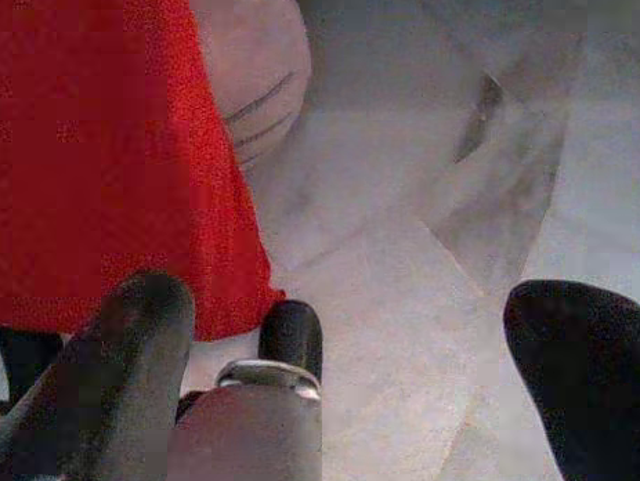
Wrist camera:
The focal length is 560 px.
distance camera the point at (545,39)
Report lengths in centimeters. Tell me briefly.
Close to 63.9 cm.

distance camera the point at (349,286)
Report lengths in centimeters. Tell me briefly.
Close to 61.9 cm.

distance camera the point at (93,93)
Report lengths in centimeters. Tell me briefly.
Close to 29.7 cm.

